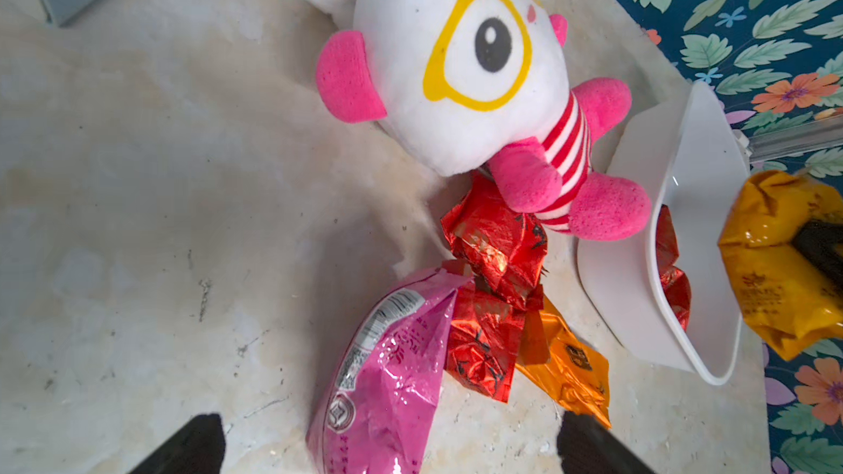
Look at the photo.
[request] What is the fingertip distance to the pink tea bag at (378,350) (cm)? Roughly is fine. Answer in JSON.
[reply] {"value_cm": 7}
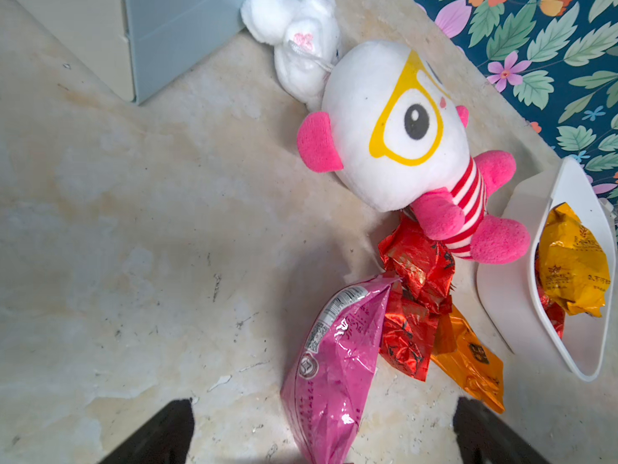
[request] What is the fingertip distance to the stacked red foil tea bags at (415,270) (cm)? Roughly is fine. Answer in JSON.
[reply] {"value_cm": 16}
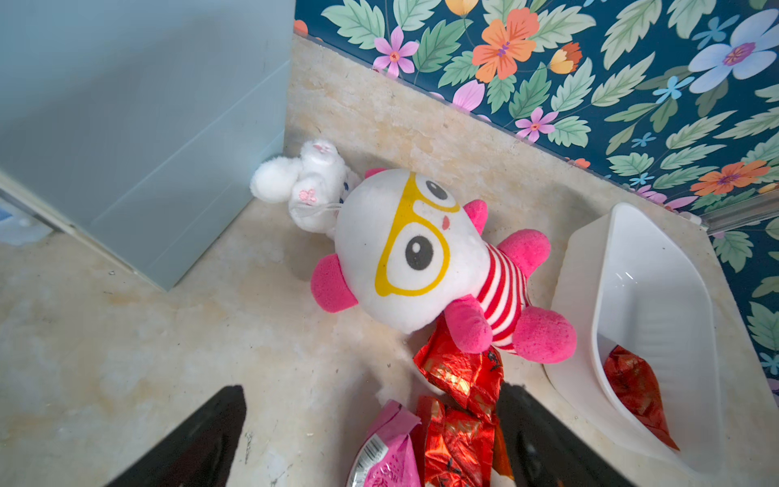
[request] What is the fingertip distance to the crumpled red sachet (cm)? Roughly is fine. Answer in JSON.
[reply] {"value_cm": 14}
